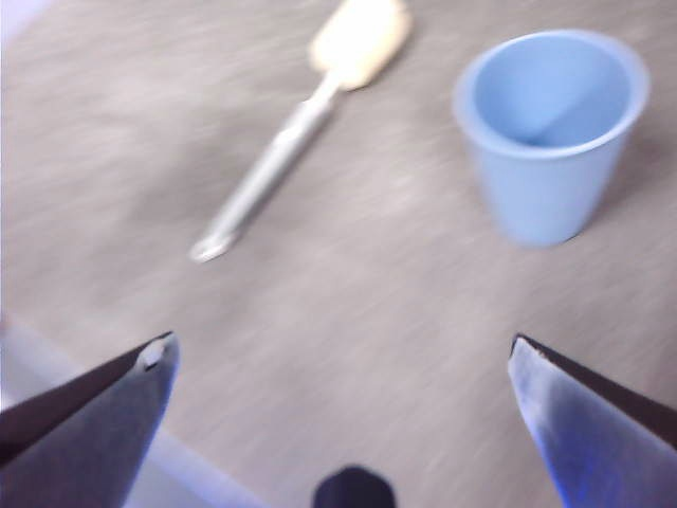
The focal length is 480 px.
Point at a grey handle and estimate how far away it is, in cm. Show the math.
Location: (311, 113)
Edges: (200, 262), (330, 87)
Apparent span = √((330 - 200)² + (262 - 87)²) = 218 px
Real span ≈ 18.7 cm
Depth = focal length × real span / apparent span = 480 × 18.7 / 218 = 41.2 cm
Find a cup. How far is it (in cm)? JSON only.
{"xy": [548, 105], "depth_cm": 26.9}
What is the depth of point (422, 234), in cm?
33.6
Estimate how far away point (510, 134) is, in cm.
28.3
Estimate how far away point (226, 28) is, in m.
0.54
